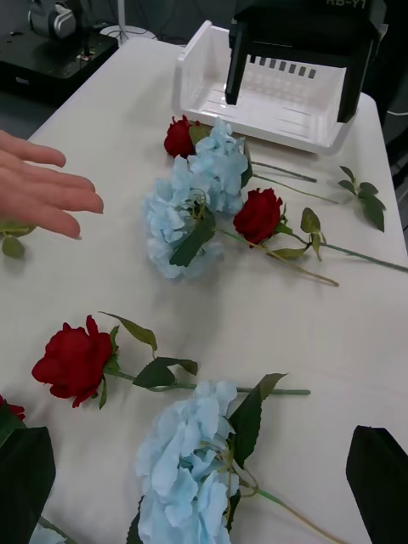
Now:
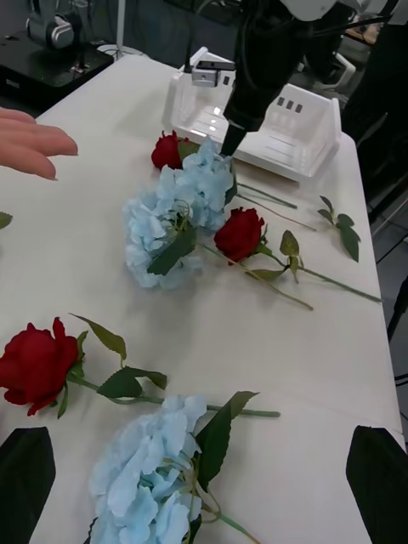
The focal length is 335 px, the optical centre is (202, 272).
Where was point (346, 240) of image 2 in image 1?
[370, 209]
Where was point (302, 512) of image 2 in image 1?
[337, 483]
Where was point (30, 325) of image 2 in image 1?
[65, 324]
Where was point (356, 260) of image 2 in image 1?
[382, 230]
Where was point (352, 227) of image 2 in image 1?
[376, 195]
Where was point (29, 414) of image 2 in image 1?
[74, 406]
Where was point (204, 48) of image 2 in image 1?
[208, 22]
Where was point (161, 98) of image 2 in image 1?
[168, 80]
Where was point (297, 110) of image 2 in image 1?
[310, 76]
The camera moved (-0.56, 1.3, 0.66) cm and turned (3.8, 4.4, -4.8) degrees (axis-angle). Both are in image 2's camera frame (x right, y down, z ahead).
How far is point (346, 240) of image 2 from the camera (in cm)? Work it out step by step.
In image 1: (370, 209)
Lens distortion: small
Corrected for the turn = (370, 209) rotated by (-3.8, -4.4, 4.8) degrees = (341, 246)
Shift in y = 246 - 240 = 6 px, too small to triangulate
Estimated depth ≈ 65.1 cm
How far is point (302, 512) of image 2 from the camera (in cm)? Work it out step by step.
In image 1: (337, 483)
Lens distortion: too large to triangulate
Estimated depth ≈ 34.2 cm
